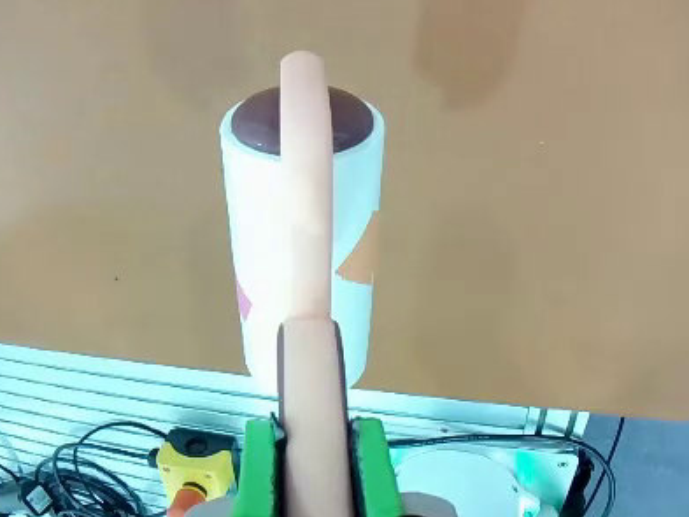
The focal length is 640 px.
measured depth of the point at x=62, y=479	70.4 cm
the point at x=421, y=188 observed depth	37.4 cm
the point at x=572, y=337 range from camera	40.2 cm
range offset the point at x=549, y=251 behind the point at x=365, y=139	19.9 cm
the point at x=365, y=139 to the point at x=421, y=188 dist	20.1 cm
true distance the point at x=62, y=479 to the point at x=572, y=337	63.0 cm
